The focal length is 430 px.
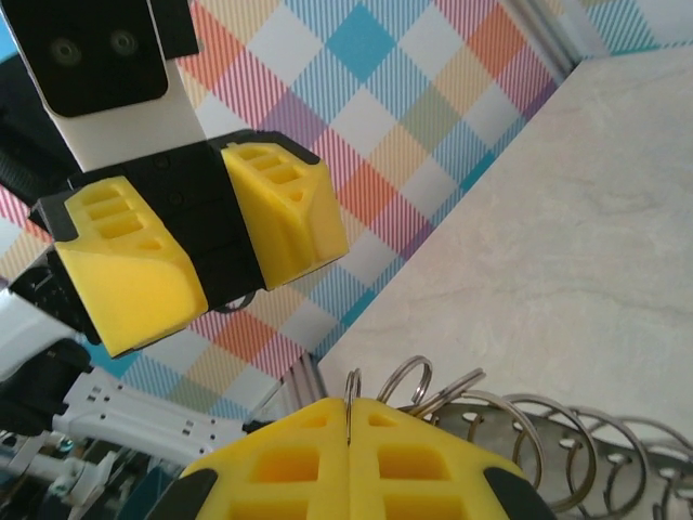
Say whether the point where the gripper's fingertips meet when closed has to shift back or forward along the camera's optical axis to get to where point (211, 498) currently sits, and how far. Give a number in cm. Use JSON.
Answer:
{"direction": "back", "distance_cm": 3.6}

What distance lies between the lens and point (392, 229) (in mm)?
804

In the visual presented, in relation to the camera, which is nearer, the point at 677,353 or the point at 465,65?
the point at 677,353

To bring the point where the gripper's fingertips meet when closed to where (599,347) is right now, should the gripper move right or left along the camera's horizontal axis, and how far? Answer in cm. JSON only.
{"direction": "right", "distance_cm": 24.5}

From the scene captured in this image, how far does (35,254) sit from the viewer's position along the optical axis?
66.9 centimetres

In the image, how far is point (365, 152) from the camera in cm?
74.3

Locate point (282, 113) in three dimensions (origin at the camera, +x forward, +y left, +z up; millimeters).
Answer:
(689, 96, 240)

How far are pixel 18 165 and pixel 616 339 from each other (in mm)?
472

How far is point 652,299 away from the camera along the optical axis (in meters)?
0.392

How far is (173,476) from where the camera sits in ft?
2.804

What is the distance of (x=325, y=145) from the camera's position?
722mm

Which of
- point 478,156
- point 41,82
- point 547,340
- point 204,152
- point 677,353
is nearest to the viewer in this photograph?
point 41,82

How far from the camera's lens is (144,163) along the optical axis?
6.23 inches

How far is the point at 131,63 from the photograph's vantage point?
0.149 m

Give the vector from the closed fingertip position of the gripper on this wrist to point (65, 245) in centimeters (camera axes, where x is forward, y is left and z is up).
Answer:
(1.4, 7.1, 3.9)

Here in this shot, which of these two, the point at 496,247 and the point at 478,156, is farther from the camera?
the point at 478,156

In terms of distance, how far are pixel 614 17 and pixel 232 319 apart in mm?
784

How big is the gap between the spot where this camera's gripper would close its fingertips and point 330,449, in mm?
24

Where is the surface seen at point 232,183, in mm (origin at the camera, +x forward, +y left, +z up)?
(169, 43, 31)

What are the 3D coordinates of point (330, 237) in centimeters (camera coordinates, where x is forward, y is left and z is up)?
(12.8, 0.3, 0.7)

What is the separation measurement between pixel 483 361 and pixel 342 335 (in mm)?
320

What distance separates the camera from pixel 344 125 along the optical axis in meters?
0.720

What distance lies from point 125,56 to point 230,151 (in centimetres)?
4.7

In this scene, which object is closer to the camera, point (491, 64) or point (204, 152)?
point (204, 152)

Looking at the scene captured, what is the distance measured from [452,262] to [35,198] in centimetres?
54.9

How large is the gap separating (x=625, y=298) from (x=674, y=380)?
0.094m

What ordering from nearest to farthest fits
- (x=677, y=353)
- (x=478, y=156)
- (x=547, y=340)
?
(x=677, y=353)
(x=547, y=340)
(x=478, y=156)
